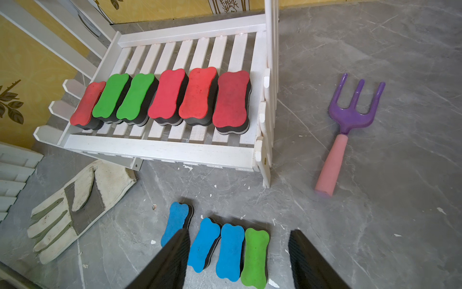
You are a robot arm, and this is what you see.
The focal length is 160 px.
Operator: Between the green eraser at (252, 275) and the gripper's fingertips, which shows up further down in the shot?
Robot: The green eraser at (252, 275).
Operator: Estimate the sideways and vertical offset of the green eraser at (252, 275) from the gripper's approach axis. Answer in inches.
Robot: Right by 0.9in; down by 6.7in.
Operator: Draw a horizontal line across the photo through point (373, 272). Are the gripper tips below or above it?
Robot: Above.
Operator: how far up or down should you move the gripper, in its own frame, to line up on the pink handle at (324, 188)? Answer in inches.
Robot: Down by 3.0in.
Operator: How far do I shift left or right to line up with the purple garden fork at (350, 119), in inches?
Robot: Right by 7.9in.
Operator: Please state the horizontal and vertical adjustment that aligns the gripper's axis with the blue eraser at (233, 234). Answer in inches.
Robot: Left by 0.2in; down by 5.8in.
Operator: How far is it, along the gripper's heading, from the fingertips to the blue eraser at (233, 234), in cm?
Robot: 11.1cm.
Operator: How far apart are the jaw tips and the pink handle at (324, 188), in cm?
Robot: 20.5cm.
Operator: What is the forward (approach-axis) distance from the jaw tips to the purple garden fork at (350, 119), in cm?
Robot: 21.6cm.
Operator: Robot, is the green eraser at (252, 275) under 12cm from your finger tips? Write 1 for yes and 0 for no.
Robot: 0
